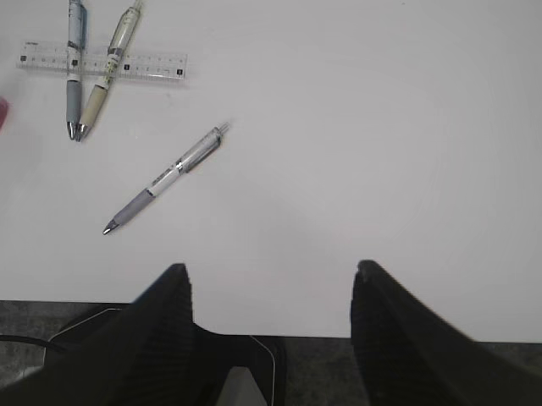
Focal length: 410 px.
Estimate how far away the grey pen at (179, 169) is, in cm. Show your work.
Actual span ≈ 14.9 cm
Edges: (107, 233), (229, 125)
Apparent span = √((229 - 107)² + (233 - 125)²) = 163 px
Depth = focal length · actual span / apparent span = 410 · 14.9 / 163 = 37.5 cm
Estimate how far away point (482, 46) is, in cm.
38.9
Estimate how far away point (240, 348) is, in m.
1.03
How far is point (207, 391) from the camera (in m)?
0.89
